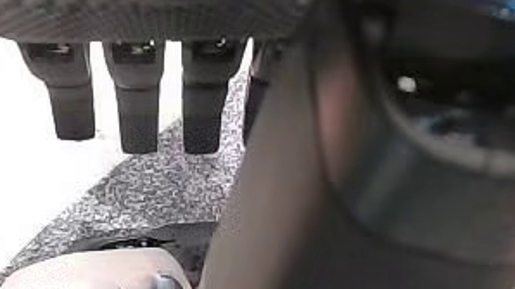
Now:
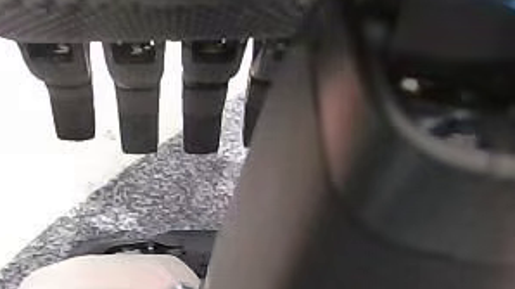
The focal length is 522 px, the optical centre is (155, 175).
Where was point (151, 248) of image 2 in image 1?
[144, 243]
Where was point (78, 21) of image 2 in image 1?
on the gripper
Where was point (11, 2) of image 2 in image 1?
on the gripper
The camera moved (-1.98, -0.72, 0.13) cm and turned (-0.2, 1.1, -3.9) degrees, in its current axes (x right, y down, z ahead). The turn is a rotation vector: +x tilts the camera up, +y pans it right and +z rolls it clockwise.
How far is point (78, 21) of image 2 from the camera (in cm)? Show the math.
Same point in image 1: it moves with the camera, so can't triangulate
Estimated depth ≈ 8.4 cm
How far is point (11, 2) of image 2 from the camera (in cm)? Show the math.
Same point in image 1: it moves with the camera, so can't triangulate
Estimated depth ≈ 7.6 cm
